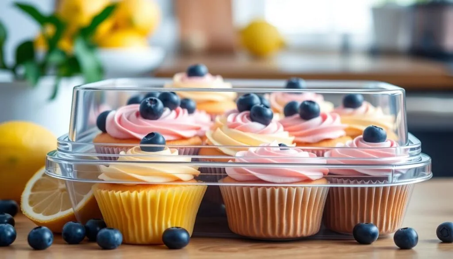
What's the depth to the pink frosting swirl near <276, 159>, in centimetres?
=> Roughly 62.6 cm from the viewpoint.
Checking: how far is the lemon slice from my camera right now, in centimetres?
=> I'd say 68.4 cm.
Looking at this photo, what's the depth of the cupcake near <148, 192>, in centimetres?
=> Somewhere near 63.0 cm.
